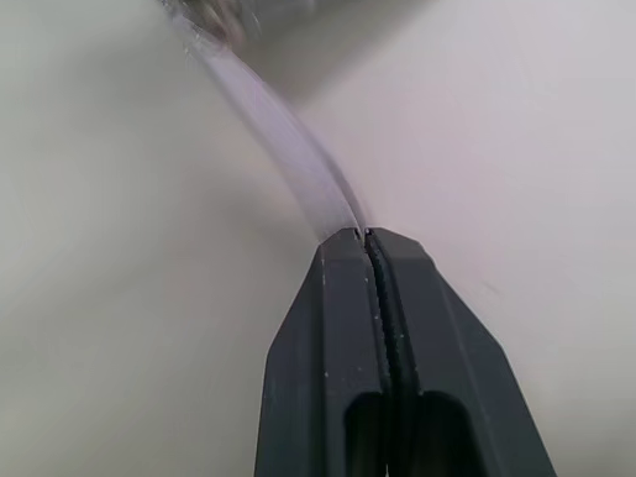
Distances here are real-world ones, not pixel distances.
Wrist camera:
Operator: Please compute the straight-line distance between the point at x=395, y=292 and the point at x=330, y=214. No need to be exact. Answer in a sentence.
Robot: The real-world distance between the point at x=395, y=292 and the point at x=330, y=214 is approximately 25 mm.
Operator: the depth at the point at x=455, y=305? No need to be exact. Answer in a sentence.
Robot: In this image, the depth of the point at x=455, y=305 is roughly 70 mm.
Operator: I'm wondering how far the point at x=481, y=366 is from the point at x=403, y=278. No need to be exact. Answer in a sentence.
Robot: The point at x=403, y=278 and the point at x=481, y=366 sit about 16 mm from each other.
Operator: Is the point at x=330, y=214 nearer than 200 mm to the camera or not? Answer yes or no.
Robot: yes
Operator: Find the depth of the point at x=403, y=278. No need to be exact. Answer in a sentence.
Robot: In this image, the depth of the point at x=403, y=278 is roughly 71 mm.
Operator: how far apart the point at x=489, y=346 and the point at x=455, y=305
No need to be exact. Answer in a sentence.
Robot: The estimated distance from the point at x=455, y=305 to the point at x=489, y=346 is 7 mm.
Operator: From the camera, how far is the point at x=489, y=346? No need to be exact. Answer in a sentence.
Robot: The point at x=489, y=346 appears at a camera distance of 65 mm.
